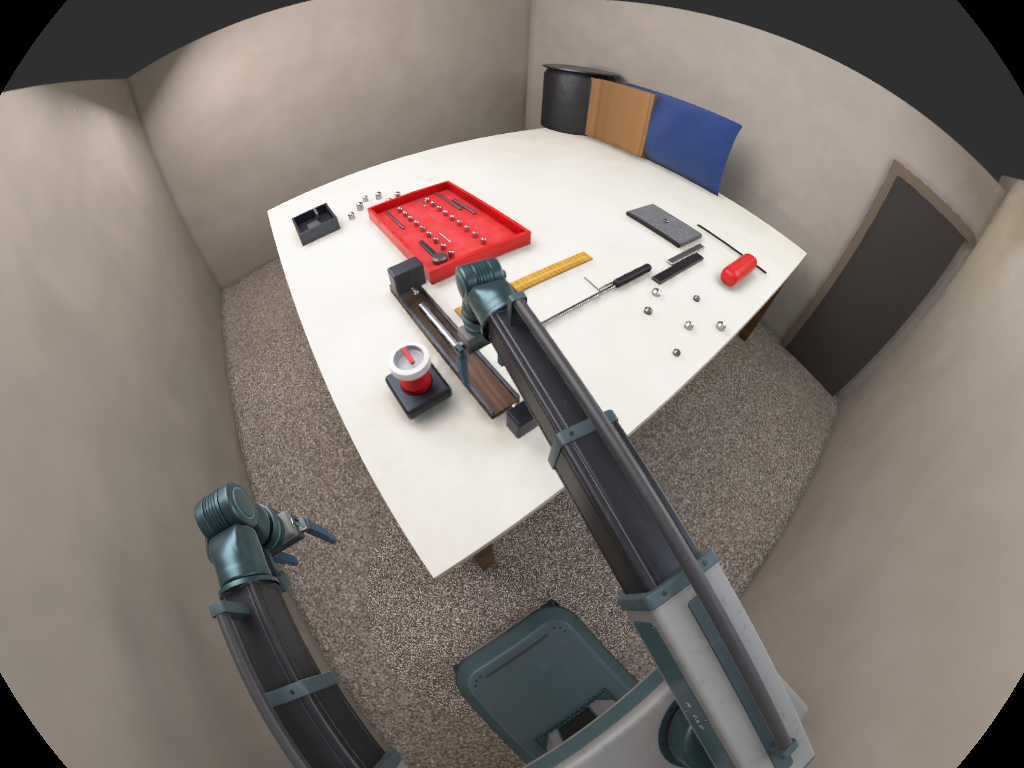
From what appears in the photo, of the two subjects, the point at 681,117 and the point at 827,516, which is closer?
the point at 827,516

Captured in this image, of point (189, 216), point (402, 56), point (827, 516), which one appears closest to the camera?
point (827, 516)

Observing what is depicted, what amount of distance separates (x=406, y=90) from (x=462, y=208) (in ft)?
6.231

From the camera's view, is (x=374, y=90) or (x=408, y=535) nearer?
(x=408, y=535)

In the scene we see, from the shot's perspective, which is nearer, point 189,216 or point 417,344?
point 417,344

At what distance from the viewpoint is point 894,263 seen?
1051 mm

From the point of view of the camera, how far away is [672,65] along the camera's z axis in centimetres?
152.8

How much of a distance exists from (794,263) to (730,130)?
81.7 centimetres

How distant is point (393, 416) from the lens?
80.3 cm

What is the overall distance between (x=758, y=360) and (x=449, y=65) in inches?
129.27

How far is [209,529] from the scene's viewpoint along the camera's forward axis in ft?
0.912

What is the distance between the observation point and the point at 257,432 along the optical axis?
1550 mm

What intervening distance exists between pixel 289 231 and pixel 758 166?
2.680 meters

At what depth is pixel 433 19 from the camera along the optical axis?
1.655 meters

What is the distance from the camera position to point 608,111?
1832 millimetres

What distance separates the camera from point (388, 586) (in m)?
1.203

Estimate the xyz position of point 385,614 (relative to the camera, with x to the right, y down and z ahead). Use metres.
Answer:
(-0.500, 0.912, 1.135)

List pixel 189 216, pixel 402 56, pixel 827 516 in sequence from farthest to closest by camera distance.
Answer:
1. pixel 402 56
2. pixel 189 216
3. pixel 827 516

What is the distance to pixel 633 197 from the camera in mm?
1509

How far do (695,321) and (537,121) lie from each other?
299.9 cm

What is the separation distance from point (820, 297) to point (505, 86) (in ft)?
10.305

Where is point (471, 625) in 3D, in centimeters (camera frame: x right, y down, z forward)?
(-15.5, 92.7, 113.6)

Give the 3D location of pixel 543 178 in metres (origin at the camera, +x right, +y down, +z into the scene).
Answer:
(0.158, -1.033, 1.573)
